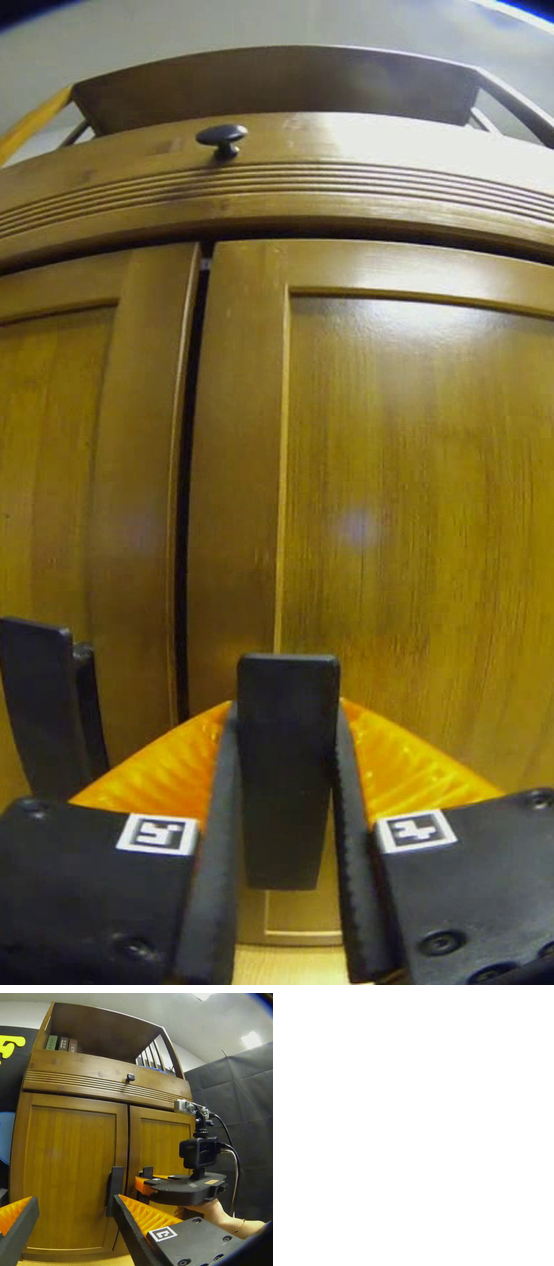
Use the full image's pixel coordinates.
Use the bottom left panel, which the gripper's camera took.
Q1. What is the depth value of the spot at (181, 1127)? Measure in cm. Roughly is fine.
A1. 51

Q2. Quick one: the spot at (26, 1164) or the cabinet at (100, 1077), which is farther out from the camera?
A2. cabinet at (100, 1077)

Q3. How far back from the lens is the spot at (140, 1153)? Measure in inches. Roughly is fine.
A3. 16

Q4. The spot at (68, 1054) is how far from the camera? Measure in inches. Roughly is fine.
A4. 14

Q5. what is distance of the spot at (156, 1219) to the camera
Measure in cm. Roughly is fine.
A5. 11

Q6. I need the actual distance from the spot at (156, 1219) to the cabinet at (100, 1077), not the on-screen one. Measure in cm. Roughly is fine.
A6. 38

